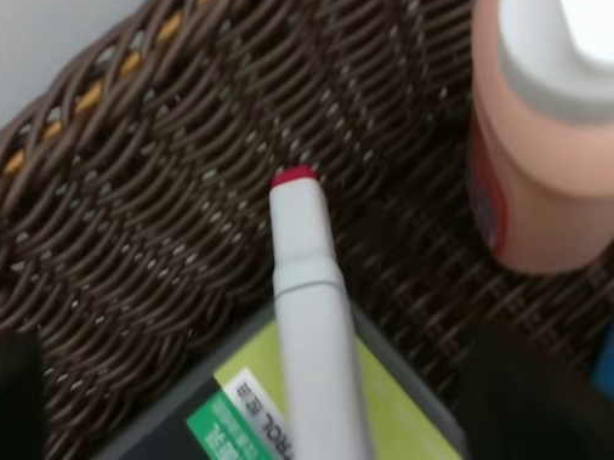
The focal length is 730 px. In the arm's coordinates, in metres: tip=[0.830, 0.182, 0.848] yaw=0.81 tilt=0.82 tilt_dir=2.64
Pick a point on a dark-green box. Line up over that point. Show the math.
Dark-green box: at (256, 412)
Spot straight below the gripper: (282, 369)
Offset right in the image: about -0.014 m
Offset up in the image: about -0.005 m
Image right, in the arm's axes = (cos(yaw), sin(yaw)) = (cos(0.81), sin(0.81)) = (0.689, 0.724)
Image up, in the arm's axes = (-sin(yaw), cos(yaw)) = (-0.724, 0.689)
Move = offset right * image right + offset up * image up = -0.014 * (0.689, 0.724) + (-0.005) * (-0.724, 0.689) = (-0.006, -0.014) m
Target = tip + move = (0.830, 0.182) + (-0.006, -0.014) = (0.824, 0.168) m
Distance to move = sqrt((-0.006)^2 + (-0.014)^2) = 0.015 m
Lined up already (within 0.02 m)? 0.015 < 0.02, so yes
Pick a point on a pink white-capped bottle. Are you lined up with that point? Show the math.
Pink white-capped bottle: at (541, 97)
Spot straight below the gripper: (282, 369)
Offset right in the image: about 0.049 m
Offset up in the image: about 0.034 m
Image right, in the arm's axes = (cos(yaw), sin(yaw)) = (cos(0.81), sin(0.81)) = (0.689, 0.724)
Image up, in the arm's axes = (-sin(yaw), cos(yaw)) = (-0.724, 0.689)
Move = offset right * image right + offset up * image up = 0.049 * (0.689, 0.724) + 0.034 * (-0.724, 0.689) = (0.009, 0.059) m
Target = tip + move = (0.830, 0.182) + (0.009, 0.059) = (0.839, 0.241) m
Distance to move = sqrt(0.009^2 + 0.059^2) = 0.060 m
Lined up (within 0.02 m)? 0.060 >= 0.02, so no
